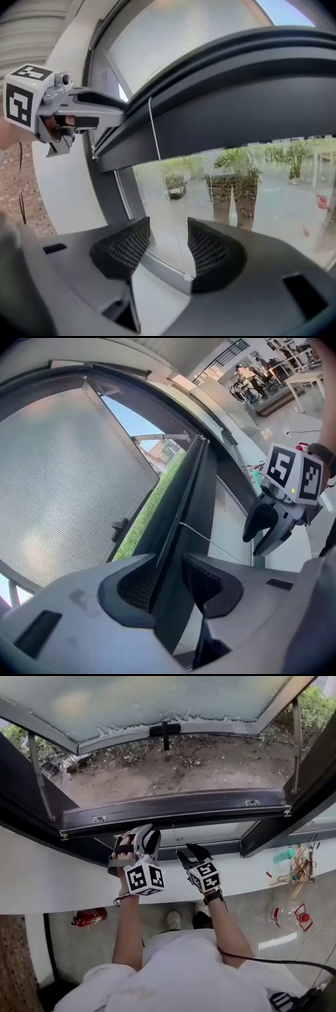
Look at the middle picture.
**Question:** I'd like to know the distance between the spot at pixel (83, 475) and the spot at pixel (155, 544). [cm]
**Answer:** I'd say 43.0 cm.

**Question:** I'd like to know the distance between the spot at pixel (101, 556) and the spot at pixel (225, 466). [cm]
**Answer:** I'd say 69.5 cm.

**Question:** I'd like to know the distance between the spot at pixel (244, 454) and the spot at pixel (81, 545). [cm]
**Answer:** I'd say 221.2 cm.

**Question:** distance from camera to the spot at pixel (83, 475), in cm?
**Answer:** Looks like 32.4 cm.

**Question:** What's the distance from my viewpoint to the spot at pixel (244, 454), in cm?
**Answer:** I'd say 132.9 cm.

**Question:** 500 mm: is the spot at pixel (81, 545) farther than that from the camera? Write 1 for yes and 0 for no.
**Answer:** 0

